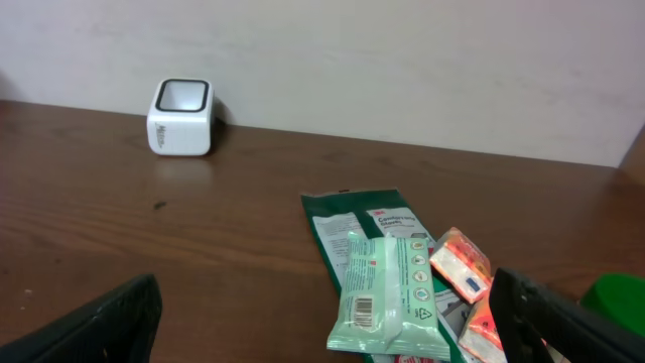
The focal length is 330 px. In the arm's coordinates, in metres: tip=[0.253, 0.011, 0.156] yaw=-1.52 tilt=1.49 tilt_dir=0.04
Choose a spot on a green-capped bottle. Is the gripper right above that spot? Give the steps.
Green-capped bottle: pixel (616, 296)
Going straight down, the gripper lands: below the picture
Gap right in the picture ≈ 0.209 m
Gap up in the picture ≈ 0.090 m
Picture right, in the arm's axes = (cos(yaw), sin(yaw)) = (cos(-1.52), sin(-1.52)) = (0.051, -0.999)
Picture up, in the arm's axes = (-sin(yaw), cos(yaw)) = (0.999, 0.051)
Move = gap right × picture right + gap up × picture up = 0.209 × (0.051, -0.999) + 0.090 × (0.999, 0.051) = (0.101, -0.204) m
Goal = tip + move = (0.253, 0.011) + (0.101, -0.204) = (0.354, -0.193) m
Length of the move = √(0.101² + (-0.204)²) = 0.228 m
Lined up (within 0.02 m)? 0.228 ≥ 0.02, so no
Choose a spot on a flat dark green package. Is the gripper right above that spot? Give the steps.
Flat dark green package: pixel (338, 227)
Going straight down, the gripper lands: below the picture
Gap right in the picture ≈ 0.031 m
Gap up in the picture ≈ 0.232 m
Picture right, in the arm's axes = (cos(yaw), sin(yaw)) = (cos(-1.52), sin(-1.52)) = (0.051, -0.999)
Picture up, in the arm's axes = (-sin(yaw), cos(yaw)) = (0.999, 0.051)
Move = gap right × picture right + gap up × picture up = 0.031 × (0.051, -0.999) + 0.232 × (0.999, 0.051) = (0.233, -0.019) m
Goal = tip + move = (0.253, 0.011) + (0.233, -0.019) = (0.486, -0.008) m
Length of the move = √(0.233² + (-0.019)²) = 0.234 m
Lined up (within 0.02 m)? 0.234 ≥ 0.02, so no
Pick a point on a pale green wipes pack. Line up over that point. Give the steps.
Pale green wipes pack: pixel (388, 292)
Going straight down, the gripper lands: below the picture
Gap right in the picture ≈ 0.064 m
Gap up in the picture ≈ 0.119 m
Picture right, in the arm's axes = (cos(yaw), sin(yaw)) = (cos(-1.52), sin(-1.52)) = (0.051, -0.999)
Picture up, in the arm's axes = (-sin(yaw), cos(yaw)) = (0.999, 0.051)
Move = gap right × picture right + gap up × picture up = 0.064 × (0.051, -0.999) + 0.119 × (0.999, 0.051) = (0.122, -0.058) m
Goal = tip + move = (0.253, 0.011) + (0.122, -0.058) = (0.375, -0.047) m
Length of the move = √(0.122² + (-0.058)²) = 0.135 m
Already lined up (within 0.02 m)? 0.135 ≥ 0.02, so no
